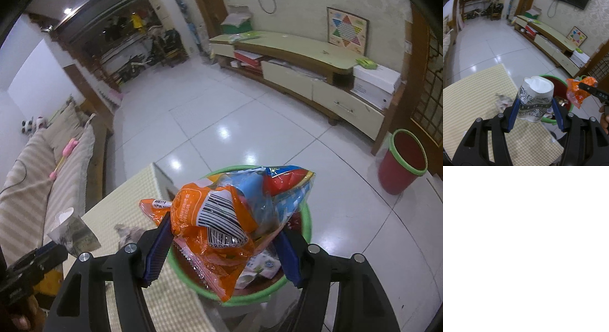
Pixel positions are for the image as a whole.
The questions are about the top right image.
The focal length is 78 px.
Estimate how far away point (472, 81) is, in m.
0.28
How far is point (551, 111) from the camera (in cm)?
40.0
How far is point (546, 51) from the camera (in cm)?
123.7
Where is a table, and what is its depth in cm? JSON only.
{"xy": [472, 92], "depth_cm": 25.8}
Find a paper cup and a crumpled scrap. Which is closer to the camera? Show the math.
Paper cup: pixel (535, 99), depth ≈ 10.8 cm
Crumpled scrap: pixel (503, 100), depth ≈ 24.4 cm
Comparison: 10.8 < 24.4
Closer to the camera: paper cup
